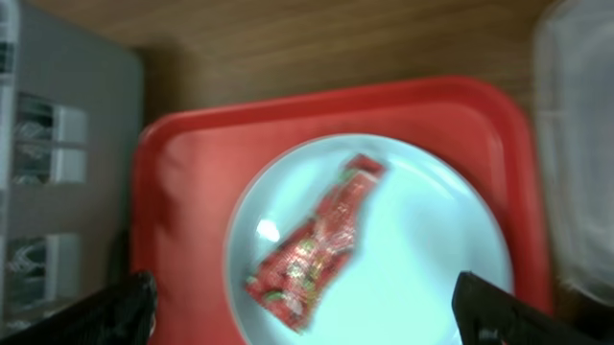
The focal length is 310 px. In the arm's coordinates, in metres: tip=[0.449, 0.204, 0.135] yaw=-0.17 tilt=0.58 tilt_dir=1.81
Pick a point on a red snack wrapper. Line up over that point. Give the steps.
Red snack wrapper: pixel (299, 268)
Where the gripper would land: (350, 238)
Gap right in the picture ≈ -0.038 m
Gap up in the picture ≈ -0.024 m
Picture right, in the arm's axes = (cos(yaw), sin(yaw)) = (cos(-0.17), sin(-0.17)) = (0.986, -0.169)
Picture up, in the arm's axes = (-sin(yaw), cos(yaw)) = (0.169, 0.986)
Move = gap right × picture right + gap up × picture up = -0.038 × (0.986, -0.169) + (-0.024) × (0.169, 0.986) = (-0.042, -0.017) m
New position = tip + move = (0.449, 0.204) + (-0.042, -0.017) = (0.407, 0.187) m
Length of the move = √((-0.042)² + (-0.017)²) = 0.045 m
Lined up before the move (within 0.02 m)? 0.045 ≥ 0.02, so no
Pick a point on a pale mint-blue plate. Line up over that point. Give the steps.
Pale mint-blue plate: pixel (432, 238)
Where the gripper would land: (350, 238)
Gap right in the picture ≈ 0.054 m
Gap up in the picture ≈ 0.001 m
Picture right, in the arm's axes = (cos(yaw), sin(yaw)) = (cos(-0.17), sin(-0.17)) = (0.986, -0.169)
Picture up, in the arm's axes = (-sin(yaw), cos(yaw)) = (0.169, 0.986)
Move = gap right × picture right + gap up × picture up = 0.054 × (0.986, -0.169) + 0.001 × (0.169, 0.986) = (0.053, -0.008) m
New position = tip + move = (0.449, 0.204) + (0.053, -0.008) = (0.502, 0.196) m
Length of the move = √(0.053² + (-0.008)²) = 0.054 m
Lined up before the move (within 0.02 m)? 0.054 ≥ 0.02, so no
